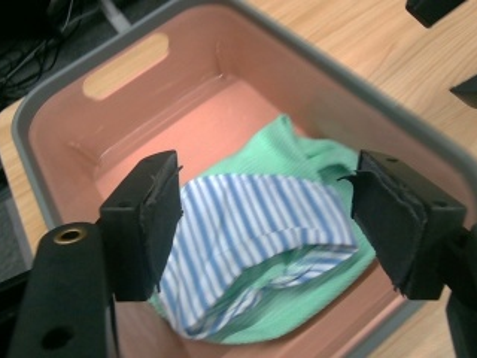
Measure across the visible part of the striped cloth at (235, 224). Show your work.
Real size ≈ 9.3 cm
Opposite edges: (209, 176), (271, 288)
Size in pixels = √((271 - 209)² + (288 - 176)²) = 128 px
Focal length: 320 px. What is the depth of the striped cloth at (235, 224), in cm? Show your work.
Depth = focal length × real size / size in pixels = 320 × 9.3 / 128 = 23.2 cm
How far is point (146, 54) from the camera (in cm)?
27.6
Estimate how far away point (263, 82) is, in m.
0.29
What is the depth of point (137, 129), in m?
0.32
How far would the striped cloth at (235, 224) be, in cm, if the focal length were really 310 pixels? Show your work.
Depth = focal length × real size / size in pixels = 310 × 9.3 / 128 = 22.5 cm
